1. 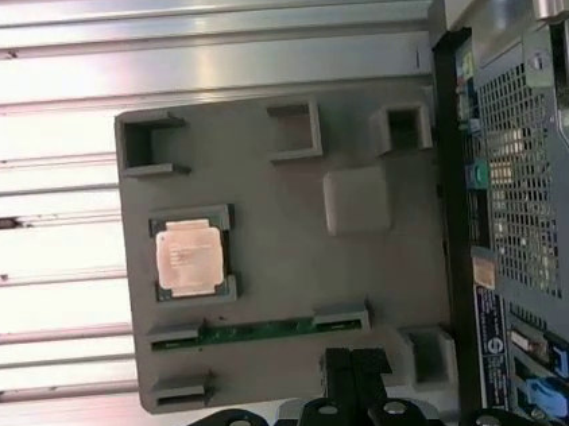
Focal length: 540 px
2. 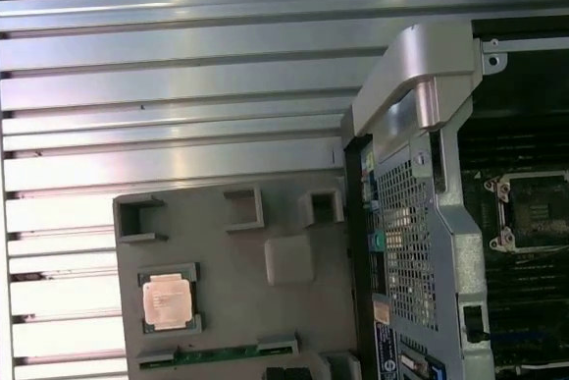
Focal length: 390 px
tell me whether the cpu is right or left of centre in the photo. left
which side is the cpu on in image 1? left
